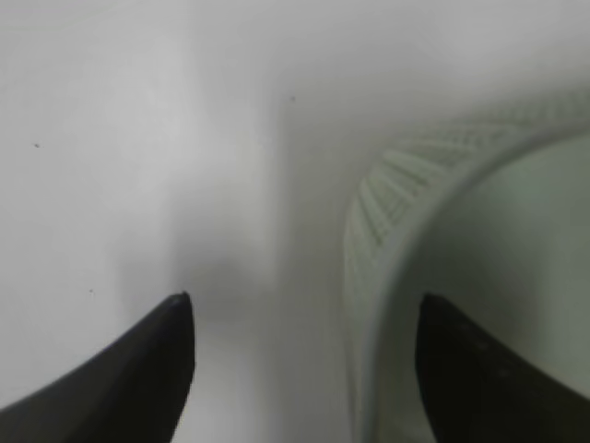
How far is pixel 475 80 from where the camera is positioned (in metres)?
0.156

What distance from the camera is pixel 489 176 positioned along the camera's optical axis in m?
0.151

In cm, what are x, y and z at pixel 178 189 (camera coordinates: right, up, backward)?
(-4.1, 0.6, -15.8)

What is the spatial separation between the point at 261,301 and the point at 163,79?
85 millimetres

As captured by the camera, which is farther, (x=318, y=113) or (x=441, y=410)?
(x=318, y=113)

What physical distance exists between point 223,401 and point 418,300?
0.274ft

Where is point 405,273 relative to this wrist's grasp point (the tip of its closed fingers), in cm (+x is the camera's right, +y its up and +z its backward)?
(3.6, 0.8, -3.9)

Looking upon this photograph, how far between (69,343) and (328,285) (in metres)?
0.097

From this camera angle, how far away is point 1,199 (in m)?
0.155

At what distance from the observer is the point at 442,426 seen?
10.1 cm

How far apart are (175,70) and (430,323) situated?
0.110m

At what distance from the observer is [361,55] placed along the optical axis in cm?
15.3

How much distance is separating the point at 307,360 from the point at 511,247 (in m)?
0.084

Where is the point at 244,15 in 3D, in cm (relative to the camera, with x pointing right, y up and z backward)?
(-1.6, 6.2, -14.8)

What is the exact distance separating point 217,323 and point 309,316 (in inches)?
1.36

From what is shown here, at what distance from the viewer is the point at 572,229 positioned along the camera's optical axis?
155mm

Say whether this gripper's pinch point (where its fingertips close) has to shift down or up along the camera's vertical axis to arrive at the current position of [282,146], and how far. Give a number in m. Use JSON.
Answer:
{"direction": "up", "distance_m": 0.053}

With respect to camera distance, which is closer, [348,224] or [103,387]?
[103,387]

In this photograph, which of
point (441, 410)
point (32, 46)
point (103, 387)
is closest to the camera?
point (103, 387)

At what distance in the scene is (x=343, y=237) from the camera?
0.543 ft

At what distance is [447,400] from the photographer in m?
0.098

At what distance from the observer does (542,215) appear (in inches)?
6.07

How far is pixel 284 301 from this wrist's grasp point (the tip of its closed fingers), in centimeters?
4.8

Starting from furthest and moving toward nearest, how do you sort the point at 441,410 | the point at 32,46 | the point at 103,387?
the point at 32,46, the point at 441,410, the point at 103,387

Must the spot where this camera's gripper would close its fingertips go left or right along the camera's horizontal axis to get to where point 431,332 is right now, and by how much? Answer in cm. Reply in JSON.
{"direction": "right", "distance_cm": 3.0}

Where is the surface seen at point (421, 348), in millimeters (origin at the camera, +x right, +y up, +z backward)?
(32, -36, -114)

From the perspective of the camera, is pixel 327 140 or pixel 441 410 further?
pixel 327 140
